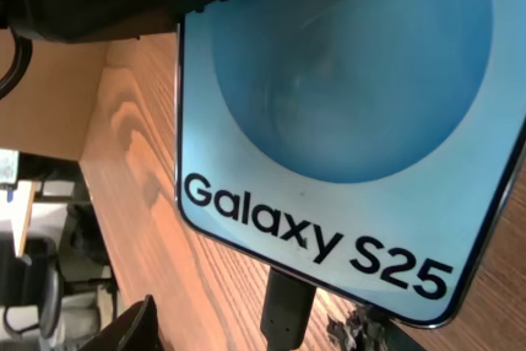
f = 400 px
Where do I need to move, side to side and up and down, to be pointing at the phone located at <370, 69>? Reply in plain English.
Needs 20 millimeters right and 59 millimeters up to point at the phone located at <370, 69>.
